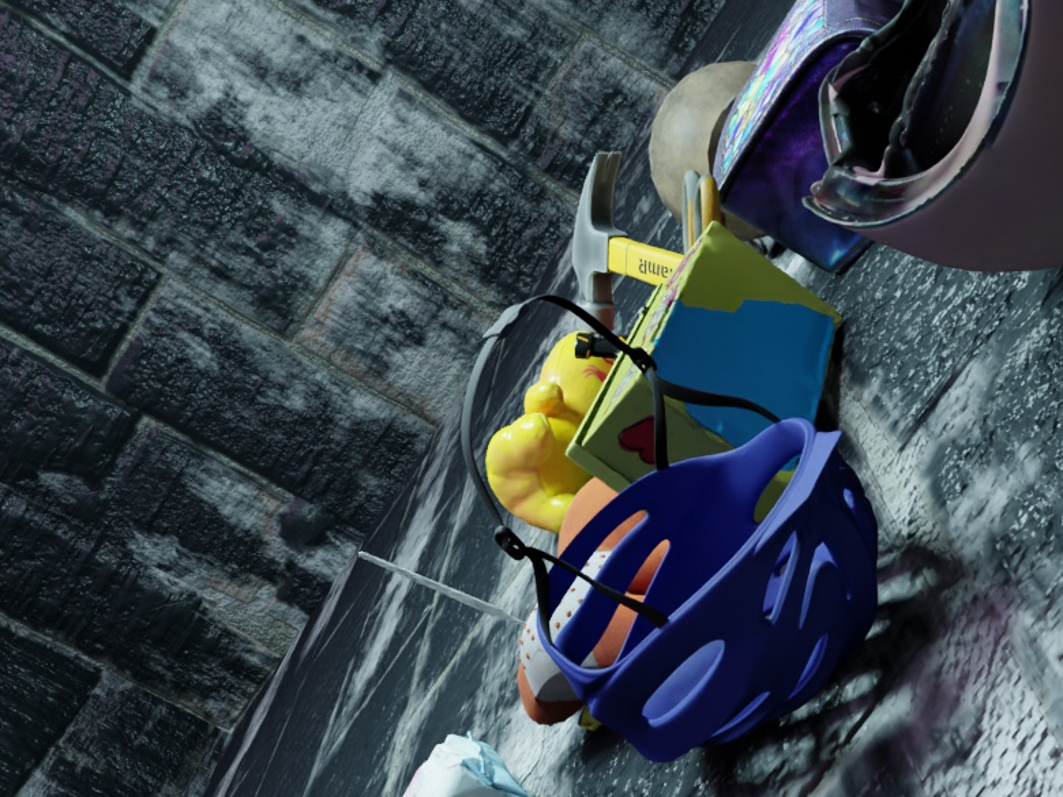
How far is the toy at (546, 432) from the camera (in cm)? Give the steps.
Edges: (603, 357), (510, 513)
True size ≈ 16.0 cm
Apparent size = √((603 - 510)² + (513 - 357)²) = 182 px
Focal length ≈ 1250 px
Distance from the camera = focal length × true size / apparent size = 1250 × 16.0 / 182 = 109.9 cm
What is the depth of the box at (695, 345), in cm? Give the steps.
Edges: (769, 259), (616, 489)
True size ≈ 17.4 cm
Apparent size = √((769 - 616)² + (489 - 259)²) = 276 px
Distance from the camera = focal length × true size / apparent size = 1250 × 17.4 / 276 = 78.8 cm
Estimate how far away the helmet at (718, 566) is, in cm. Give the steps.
Edges: (648, 355), (648, 761)
True size ≈ 19.2 cm
Apparent size = 761 - 355 = 406 px
Distance from the camera = focal length × true size / apparent size = 1250 × 19.2 / 406 = 59.1 cm
